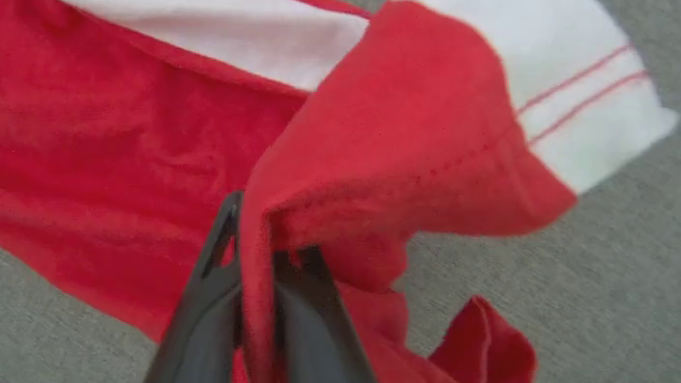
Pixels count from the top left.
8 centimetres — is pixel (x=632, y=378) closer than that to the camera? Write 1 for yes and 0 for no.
0
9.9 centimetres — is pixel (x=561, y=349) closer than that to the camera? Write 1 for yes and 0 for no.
0
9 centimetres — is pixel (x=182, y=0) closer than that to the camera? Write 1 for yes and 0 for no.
0
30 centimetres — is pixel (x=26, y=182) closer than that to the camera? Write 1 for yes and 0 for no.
1
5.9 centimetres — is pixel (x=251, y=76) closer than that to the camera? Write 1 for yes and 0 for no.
0
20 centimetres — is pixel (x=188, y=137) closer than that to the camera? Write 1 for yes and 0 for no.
1
